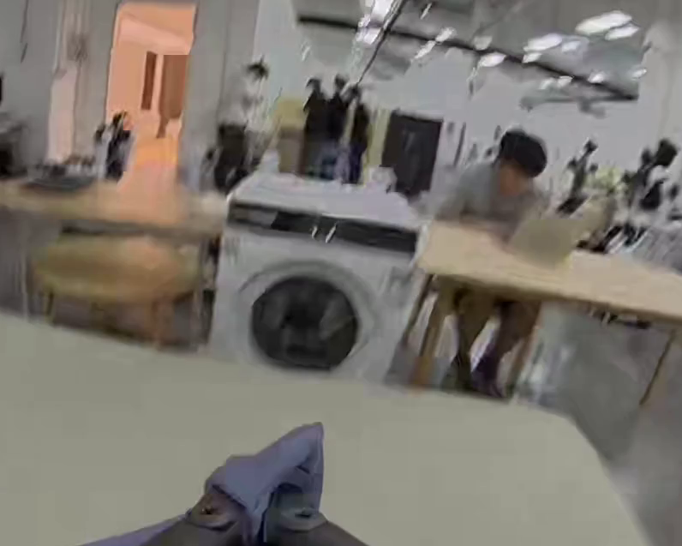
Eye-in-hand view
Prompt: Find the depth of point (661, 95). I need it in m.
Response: 5.307 meters.

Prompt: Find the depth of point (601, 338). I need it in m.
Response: 3.402 meters.

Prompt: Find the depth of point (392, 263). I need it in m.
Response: 1.441 meters.

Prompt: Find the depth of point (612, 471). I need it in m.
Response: 1.834 meters.

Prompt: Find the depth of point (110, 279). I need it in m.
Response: 1.677 meters.

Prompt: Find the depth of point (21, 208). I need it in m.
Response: 1.380 meters.

